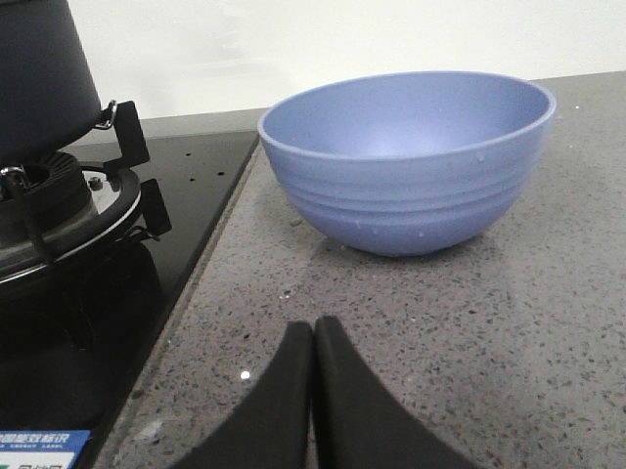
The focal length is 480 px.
(1) Where in the image do you see the light-blue bowl, and how far from the camera (in inches)?
Solution: column 410, row 161, 7.4 inches
(2) What is the distance between the camera and the surface at column 498, row 342?
Solution: 7.8 inches
(3) Check: the surface at column 237, row 59 nearer than 10 inches to camera? Yes or no?
Solution: no
